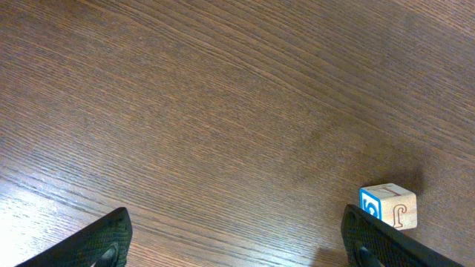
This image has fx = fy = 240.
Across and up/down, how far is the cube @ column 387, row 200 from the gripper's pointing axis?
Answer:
Move the gripper 12.1 cm right and 6.1 cm down.
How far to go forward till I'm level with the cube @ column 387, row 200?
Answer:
7.9 cm in the pointing direction.
